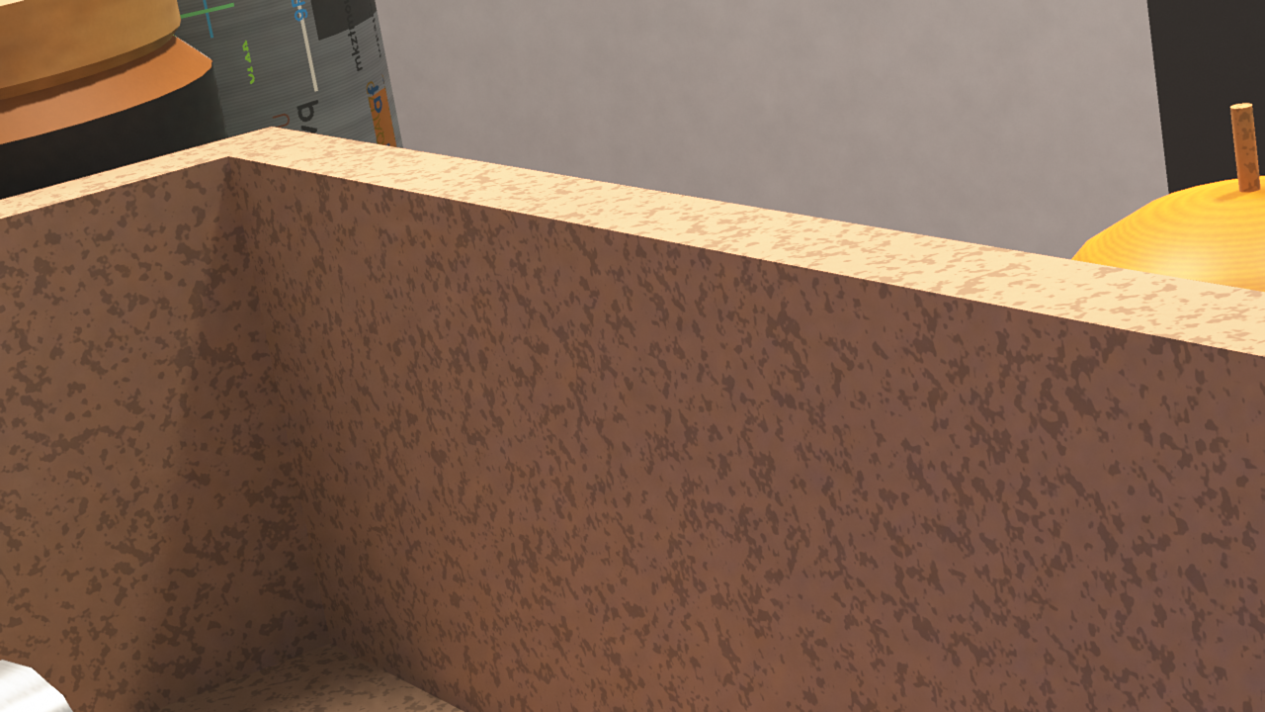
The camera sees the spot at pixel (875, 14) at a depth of 366.7 cm.
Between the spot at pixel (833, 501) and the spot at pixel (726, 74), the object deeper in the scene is the spot at pixel (726, 74).
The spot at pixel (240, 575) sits 37.6 cm from the camera.
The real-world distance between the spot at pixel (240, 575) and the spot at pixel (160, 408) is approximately 2.7 cm.
